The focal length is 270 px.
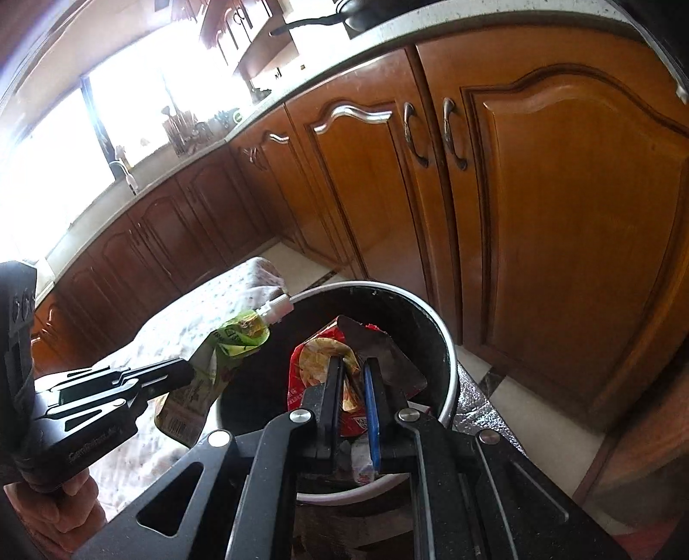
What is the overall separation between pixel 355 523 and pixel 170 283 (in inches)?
63.23

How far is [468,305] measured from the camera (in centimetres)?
53.6

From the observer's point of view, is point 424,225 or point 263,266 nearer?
point 424,225

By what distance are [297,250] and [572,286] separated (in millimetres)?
1279

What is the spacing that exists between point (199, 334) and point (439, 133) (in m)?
0.460

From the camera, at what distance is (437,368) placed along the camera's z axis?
20.8 cm

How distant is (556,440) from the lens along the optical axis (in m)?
0.409

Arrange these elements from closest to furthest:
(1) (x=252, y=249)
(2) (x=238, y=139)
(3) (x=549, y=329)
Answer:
(3) (x=549, y=329), (2) (x=238, y=139), (1) (x=252, y=249)

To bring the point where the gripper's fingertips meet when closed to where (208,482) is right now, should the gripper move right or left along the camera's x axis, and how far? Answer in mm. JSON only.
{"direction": "left", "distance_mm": 37}

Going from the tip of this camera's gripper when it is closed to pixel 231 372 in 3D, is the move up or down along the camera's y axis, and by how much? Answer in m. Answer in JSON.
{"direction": "down", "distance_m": 0.020}

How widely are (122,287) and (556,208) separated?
1853 millimetres

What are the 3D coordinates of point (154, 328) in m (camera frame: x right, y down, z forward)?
(-0.485, 0.082, 0.524)

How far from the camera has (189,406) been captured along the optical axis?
153 millimetres

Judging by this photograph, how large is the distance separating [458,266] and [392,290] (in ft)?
1.044

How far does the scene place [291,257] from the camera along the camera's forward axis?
56.81 inches

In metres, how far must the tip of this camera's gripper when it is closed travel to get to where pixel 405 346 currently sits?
0.136

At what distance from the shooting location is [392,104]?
0.343 m

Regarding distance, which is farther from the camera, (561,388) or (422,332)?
(561,388)

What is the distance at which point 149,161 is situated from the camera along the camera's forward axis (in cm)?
128.6

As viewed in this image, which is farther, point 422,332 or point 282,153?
point 282,153

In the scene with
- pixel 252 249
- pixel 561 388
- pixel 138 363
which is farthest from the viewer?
pixel 252 249

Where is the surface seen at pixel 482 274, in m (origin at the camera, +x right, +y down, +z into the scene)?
(0.244, -0.039, 0.446)

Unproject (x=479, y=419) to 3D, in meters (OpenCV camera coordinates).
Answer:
(0.210, 0.201, 0.359)

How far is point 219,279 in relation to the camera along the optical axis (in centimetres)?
58.6

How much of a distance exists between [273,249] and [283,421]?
5.411 ft

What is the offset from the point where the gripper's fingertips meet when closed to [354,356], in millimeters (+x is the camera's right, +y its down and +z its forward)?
(1, -8, -8)

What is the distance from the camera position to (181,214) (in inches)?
48.72
